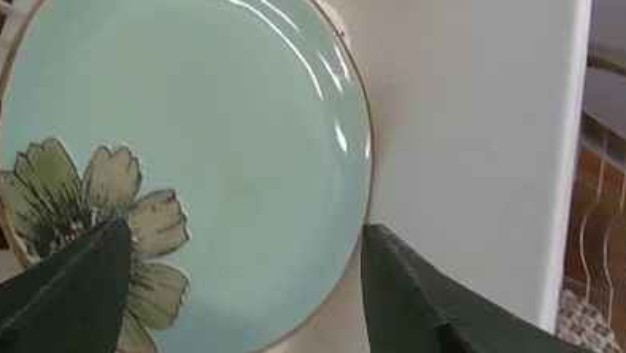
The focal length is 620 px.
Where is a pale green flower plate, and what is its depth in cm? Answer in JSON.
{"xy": [181, 97], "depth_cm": 29.6}
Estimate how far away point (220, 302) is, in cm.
29.5
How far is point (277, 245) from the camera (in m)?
0.313
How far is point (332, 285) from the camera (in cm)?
32.0
